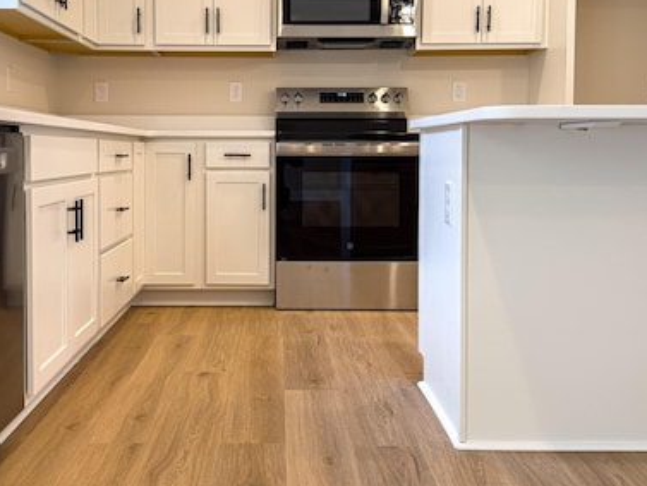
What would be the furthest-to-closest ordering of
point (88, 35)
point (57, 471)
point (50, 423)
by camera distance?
1. point (88, 35)
2. point (50, 423)
3. point (57, 471)

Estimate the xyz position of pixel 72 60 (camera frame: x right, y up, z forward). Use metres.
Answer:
(-1.43, 1.04, 3.69)

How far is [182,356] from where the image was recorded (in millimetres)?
2630

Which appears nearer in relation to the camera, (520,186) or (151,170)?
(520,186)

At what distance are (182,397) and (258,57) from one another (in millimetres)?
2216

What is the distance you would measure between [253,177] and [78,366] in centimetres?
135

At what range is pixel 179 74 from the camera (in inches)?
148

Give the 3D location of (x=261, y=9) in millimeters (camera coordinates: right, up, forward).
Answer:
(-324, 1222, 3441)

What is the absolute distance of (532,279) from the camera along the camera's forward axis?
1861mm

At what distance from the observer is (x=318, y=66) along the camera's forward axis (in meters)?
3.78

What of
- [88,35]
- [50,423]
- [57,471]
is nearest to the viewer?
[57,471]

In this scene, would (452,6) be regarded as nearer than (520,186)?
No

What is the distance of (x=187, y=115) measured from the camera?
12.3 feet

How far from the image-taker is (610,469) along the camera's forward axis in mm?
1796

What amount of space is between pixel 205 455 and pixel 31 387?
0.52 metres

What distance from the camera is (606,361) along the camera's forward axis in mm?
1897

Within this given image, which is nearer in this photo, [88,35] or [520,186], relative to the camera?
[520,186]

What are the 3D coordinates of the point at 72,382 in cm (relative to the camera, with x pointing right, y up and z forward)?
(-87, -48, 231)

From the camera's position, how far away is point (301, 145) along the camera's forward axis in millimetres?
3369

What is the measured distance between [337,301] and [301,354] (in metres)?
0.81

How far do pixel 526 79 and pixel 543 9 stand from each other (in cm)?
45

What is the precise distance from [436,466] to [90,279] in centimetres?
137

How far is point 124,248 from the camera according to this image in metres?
2.97
